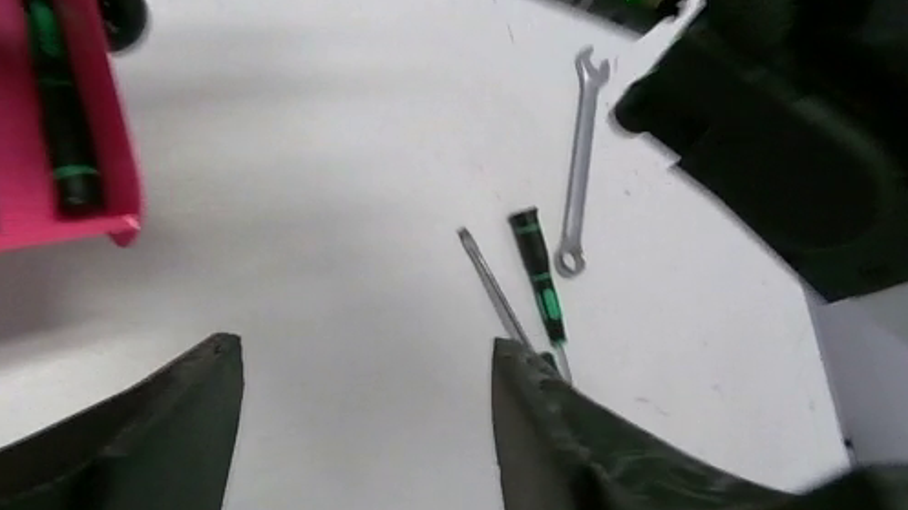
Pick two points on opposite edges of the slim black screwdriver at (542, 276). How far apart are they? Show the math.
Real span ≈ 9.9 cm
Edges: (522, 212), (565, 346)
Span in pixels = √((565 − 522)² + (346 − 212)²) = 141 px
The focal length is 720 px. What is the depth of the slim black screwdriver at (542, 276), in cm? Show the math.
Distance = focal length × real span / span in pixels = 720 × 9.9 / 141 = 50.6 cm
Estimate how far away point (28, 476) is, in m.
0.08
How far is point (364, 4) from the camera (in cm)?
47.7
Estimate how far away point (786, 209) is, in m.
0.15
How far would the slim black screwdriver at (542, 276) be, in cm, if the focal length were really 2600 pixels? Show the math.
Distance = focal length × real span / span in pixels = 2600 × 9.9 / 141 = 182.6 cm
